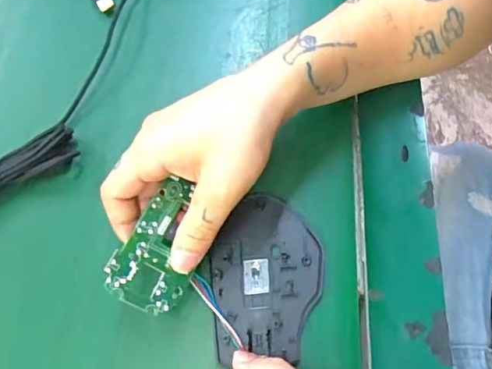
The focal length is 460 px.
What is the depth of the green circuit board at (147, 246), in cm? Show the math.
Endpoints: (193, 186), (117, 297)
Actual span ≈ 8.2 cm
Span in pixels = sqrt((193 - 117)^2 + (297 - 186)^2) = 135 px
Depth = focal length * actual span / span in pixels = 460 * 8.2 / 135 = 27.9 cm
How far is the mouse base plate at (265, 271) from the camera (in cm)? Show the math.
Endpoints: (261, 193), (269, 356)
Actual span ≈ 10.6 cm
Span in pixels = sqrt((269 - 261)^2 + (356 - 193)^2) = 163 px
Depth = focal length * actual span / span in pixels = 460 * 10.6 / 163 = 29.9 cm
